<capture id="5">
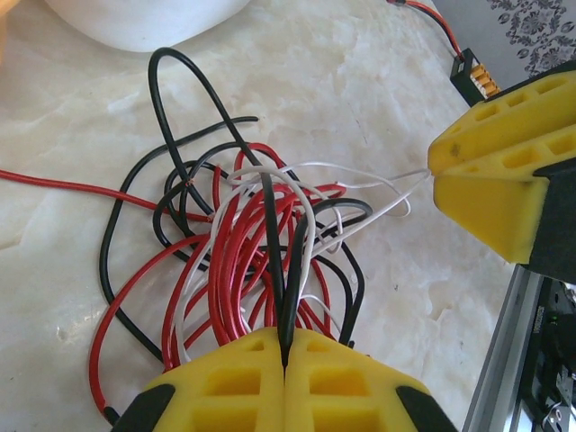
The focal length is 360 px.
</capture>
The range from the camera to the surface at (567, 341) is 13.8 in.
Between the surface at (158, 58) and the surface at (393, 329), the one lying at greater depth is the surface at (393, 329).
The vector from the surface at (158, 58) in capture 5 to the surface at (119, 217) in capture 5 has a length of 3.5 in.
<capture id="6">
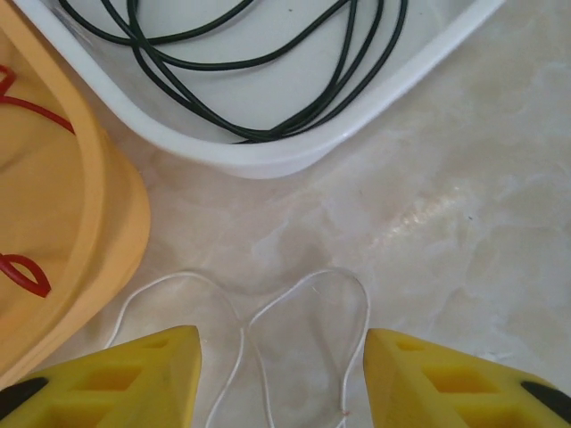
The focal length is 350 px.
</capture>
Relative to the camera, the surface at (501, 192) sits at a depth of 6.0 in.
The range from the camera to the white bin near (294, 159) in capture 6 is 3.6 in.
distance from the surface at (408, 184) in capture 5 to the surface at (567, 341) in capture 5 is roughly 9.3 in
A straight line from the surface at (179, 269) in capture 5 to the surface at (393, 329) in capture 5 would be 6.2 in long.
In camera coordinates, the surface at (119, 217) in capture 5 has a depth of 6.4 in.
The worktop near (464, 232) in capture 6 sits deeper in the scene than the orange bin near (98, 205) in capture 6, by 2.4 in.
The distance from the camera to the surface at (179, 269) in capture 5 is 6.8 in.
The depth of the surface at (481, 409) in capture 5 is 11.1 in.
